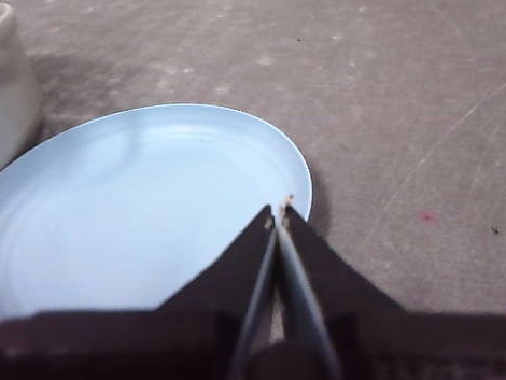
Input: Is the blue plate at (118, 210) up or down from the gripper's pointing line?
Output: down
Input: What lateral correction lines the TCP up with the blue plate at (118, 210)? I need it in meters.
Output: 0.100 to the left
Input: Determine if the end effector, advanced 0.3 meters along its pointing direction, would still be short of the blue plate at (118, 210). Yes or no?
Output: no
